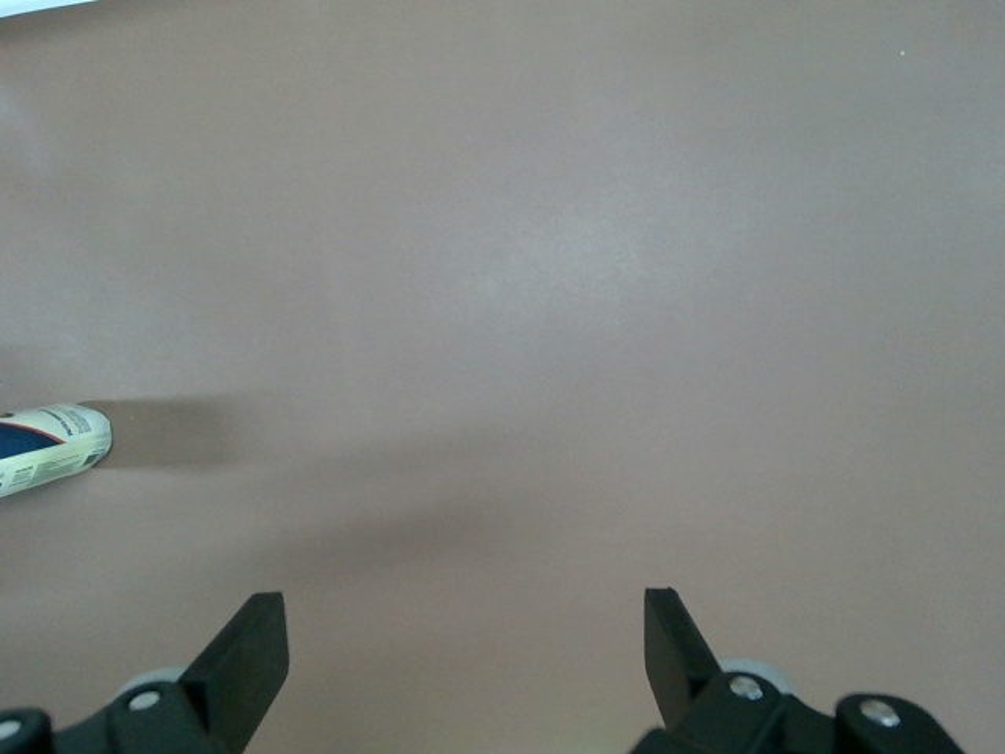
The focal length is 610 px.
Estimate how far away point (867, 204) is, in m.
0.650
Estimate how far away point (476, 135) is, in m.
0.640
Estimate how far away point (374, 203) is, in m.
0.645
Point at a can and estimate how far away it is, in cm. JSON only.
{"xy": [51, 443], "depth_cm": 56.8}
